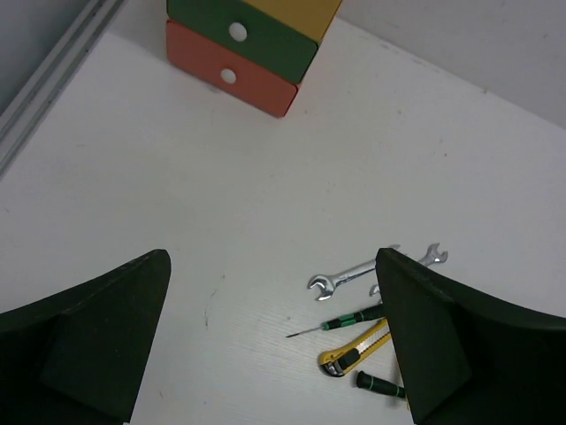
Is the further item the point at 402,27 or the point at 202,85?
the point at 402,27

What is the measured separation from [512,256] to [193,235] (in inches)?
19.38

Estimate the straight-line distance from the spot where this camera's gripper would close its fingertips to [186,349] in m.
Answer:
0.266

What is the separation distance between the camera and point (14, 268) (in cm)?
34.4

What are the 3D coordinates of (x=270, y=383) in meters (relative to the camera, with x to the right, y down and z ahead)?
(-0.017, 0.181, 0.375)

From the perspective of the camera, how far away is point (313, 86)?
21.51 inches

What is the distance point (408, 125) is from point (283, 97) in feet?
0.787

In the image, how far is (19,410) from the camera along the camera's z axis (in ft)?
0.229

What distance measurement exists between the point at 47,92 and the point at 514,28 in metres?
0.718

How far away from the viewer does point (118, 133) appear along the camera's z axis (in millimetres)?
424

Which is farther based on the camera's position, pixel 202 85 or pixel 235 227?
pixel 202 85

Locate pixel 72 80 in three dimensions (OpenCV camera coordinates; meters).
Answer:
(-0.268, -0.172, 0.429)

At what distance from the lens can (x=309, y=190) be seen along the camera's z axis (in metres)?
0.477

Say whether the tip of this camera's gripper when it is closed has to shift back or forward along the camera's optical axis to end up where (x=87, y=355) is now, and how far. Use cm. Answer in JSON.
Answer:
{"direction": "back", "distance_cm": 6.0}

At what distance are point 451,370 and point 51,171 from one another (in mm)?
438

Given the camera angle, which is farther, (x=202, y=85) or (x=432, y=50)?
(x=432, y=50)

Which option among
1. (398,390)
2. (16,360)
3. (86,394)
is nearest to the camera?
(16,360)

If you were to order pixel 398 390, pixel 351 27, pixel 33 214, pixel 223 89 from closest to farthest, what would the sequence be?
pixel 33 214 → pixel 398 390 → pixel 223 89 → pixel 351 27

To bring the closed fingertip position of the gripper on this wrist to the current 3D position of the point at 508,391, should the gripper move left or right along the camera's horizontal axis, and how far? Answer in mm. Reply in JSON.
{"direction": "right", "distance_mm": 48}

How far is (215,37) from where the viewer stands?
16.02 inches

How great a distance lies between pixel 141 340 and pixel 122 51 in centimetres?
46.9

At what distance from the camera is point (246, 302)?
0.398 metres

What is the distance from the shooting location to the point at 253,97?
0.480 m

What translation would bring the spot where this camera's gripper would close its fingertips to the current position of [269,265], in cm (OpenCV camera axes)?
(-1.4, 4.2, 27.3)

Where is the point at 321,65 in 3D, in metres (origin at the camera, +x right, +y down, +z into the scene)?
(0.059, -0.249, 0.567)

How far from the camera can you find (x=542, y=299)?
20.94 inches

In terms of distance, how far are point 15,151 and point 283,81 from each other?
324 mm
